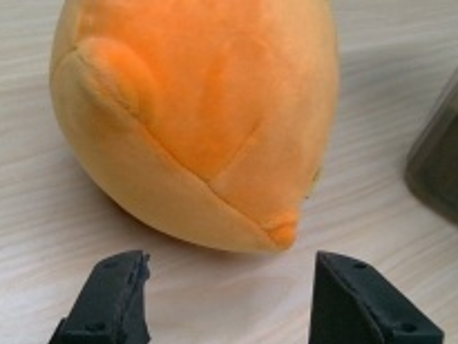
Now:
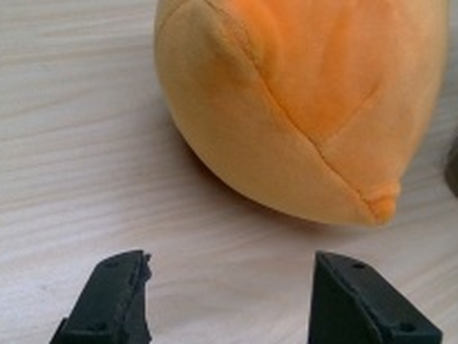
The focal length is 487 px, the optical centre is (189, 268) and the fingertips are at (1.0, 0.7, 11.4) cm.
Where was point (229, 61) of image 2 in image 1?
[105, 111]
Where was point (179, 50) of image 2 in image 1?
[65, 99]
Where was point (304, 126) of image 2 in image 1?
[191, 164]
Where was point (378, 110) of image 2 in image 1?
[263, 145]
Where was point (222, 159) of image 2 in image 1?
[125, 197]
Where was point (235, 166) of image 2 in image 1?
[137, 203]
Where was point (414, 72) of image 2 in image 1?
[295, 107]
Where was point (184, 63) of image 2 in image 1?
[70, 112]
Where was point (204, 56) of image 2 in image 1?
[83, 107]
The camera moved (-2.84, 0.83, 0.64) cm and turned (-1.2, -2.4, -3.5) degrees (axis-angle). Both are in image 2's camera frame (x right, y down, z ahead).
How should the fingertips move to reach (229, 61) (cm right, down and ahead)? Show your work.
Same point in image 1: (105, 111)
Lens distortion: small
Without the rotation = (105, 111) rotated by (1.2, 2.4, 3.5) degrees = (135, 96)
Shift in x = 135 - 229 = -94 px
Pixels from centre = 135 - 189 = -54 px
Depth = (focal length * move right - pixels from centre * move ahead) / shift = (487 * (-2.84) - (-54) * 0.64) / (-94) = (-1383.08 - (-34.56)) / (-94) = -1348.52 / (-94) = 14.3 cm
Right of the camera = (x - centre x) * depth / focal length = (229 - 189) * 14.3 / 487 = 1.2 cm
Down from the camera = (y - centre y) * depth / focal length = (61 - 268) * 14.3 / 487 = -6.1 cm
Offset = (right, down, depth) - fingertips = (1.2, -6.1, 14.3) - (1.0, 0.7, 11.4) = (0.2, -6.8, 2.9) cm
If I closed now, would that point be between the fingertips? no
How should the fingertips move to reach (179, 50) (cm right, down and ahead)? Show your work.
Same point in image 1: (65, 99)
Lens distortion: small
Without the rotation = (65, 99) rotated by (1.2, 2.4, 3.5) degrees = (96, 82)
Shift in x = 96 - 179 = -83 px
Pixels from centre = 96 - 189 = -93 px
Depth = (focal length * move right - pixels from centre * move ahead) / shift = (487 * (-2.84) - (-93) * 0.64) / (-83) = (-1383.08 - (-59.52)) / (-83) = -1323.56 / (-83) = 15.9 cm
Right of the camera = (x - centre x) * depth / focal length = (179 - 189) * 15.9 / 487 = -0.3 cm
Down from the camera = (y - centre y) * depth / focal length = (50 - 268) * 15.9 / 487 = -7.1 cm
Offset = (right, down, depth) - fingertips = (-0.3, -7.1, 15.9) - (1.0, 0.7, 11.4) = (-1.3, -7.8, 4.5) cm
If I closed now, would that point be between the fingertips? no
